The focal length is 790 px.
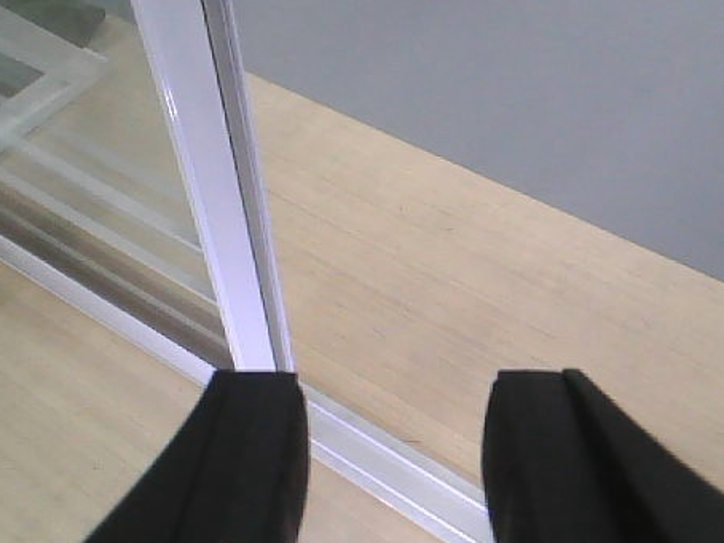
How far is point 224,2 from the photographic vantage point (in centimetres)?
58.6

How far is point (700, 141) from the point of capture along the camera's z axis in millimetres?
1613

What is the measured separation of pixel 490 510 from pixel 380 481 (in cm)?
101.6

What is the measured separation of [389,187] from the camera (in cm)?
150.3

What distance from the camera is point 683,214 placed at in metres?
1.481

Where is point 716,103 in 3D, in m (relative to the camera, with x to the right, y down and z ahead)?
(0.773, -0.367, 1.681)

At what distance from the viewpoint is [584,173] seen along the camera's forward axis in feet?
5.053

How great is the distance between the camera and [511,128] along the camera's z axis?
160.3 cm

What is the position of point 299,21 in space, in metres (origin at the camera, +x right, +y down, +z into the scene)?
(-0.147, -0.578, 1.803)

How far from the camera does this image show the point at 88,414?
122.1 centimetres

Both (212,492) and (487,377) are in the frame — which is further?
(487,377)

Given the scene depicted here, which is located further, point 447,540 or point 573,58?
point 573,58

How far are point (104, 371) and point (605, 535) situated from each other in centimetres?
124.6

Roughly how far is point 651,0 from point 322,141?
0.929 metres

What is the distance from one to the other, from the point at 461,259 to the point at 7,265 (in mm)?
772

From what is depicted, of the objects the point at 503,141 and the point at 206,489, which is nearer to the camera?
the point at 206,489

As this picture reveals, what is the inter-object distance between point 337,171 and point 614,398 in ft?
2.162

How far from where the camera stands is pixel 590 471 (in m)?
0.105

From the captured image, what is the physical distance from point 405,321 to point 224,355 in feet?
1.089

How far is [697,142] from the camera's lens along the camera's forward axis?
5.279 feet

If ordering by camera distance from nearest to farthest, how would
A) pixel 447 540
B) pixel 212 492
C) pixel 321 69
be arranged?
pixel 212 492 < pixel 447 540 < pixel 321 69

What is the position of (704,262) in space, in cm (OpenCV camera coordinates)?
(61.9, -1.6, 141.6)

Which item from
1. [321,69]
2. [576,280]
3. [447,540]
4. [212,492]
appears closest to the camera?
[212,492]
